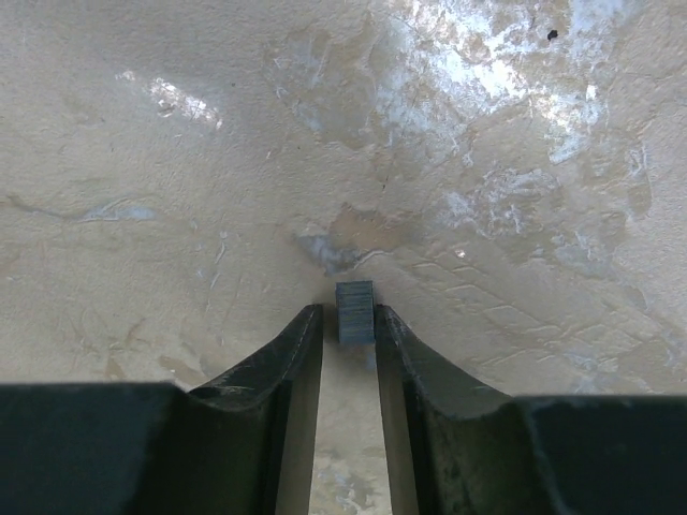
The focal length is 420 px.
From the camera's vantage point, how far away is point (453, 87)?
0.12m

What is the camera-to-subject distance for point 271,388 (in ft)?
0.25

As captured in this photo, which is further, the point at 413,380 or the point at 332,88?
the point at 332,88

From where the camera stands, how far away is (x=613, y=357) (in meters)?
0.16

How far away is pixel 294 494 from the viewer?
84 millimetres

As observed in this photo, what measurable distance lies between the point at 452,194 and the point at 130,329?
124mm

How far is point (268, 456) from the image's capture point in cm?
6.1

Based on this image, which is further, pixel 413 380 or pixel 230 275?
pixel 230 275

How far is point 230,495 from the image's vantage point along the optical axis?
53 mm

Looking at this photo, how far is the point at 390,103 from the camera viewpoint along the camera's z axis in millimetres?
120

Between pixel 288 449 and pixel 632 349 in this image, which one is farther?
pixel 632 349

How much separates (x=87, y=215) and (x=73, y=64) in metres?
0.04

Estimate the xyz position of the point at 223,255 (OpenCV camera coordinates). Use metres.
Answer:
(-0.043, -0.003, 0.142)

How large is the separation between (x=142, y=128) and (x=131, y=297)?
6.0cm

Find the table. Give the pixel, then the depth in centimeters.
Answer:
[162, 161], 12.8 centimeters

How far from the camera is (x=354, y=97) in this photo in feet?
0.39

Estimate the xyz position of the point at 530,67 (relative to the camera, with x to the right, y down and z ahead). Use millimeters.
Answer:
(49, -54, 116)

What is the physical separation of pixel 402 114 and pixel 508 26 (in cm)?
3.5
